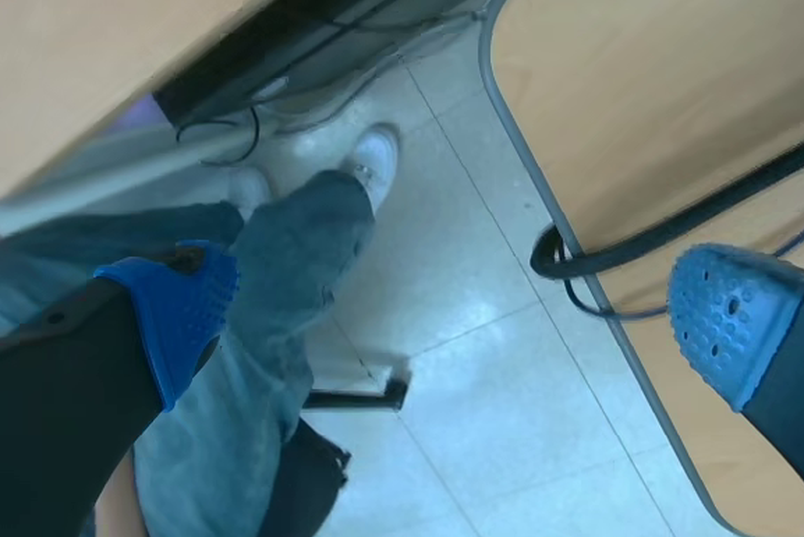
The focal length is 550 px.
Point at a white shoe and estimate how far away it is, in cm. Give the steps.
Position in the image: (372, 161)
Opposite edges: (353, 150), (393, 177)
Apparent size = sqrt((393 - 353)^2 + (177 - 150)^2) = 48 px
Real size: about 9.9 cm
Distance from the camera = focal length * real size / apparent size = 550 * 9.9 / 48 = 113.4 cm
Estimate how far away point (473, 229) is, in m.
1.16
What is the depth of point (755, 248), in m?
0.36
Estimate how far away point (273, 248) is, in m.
0.82
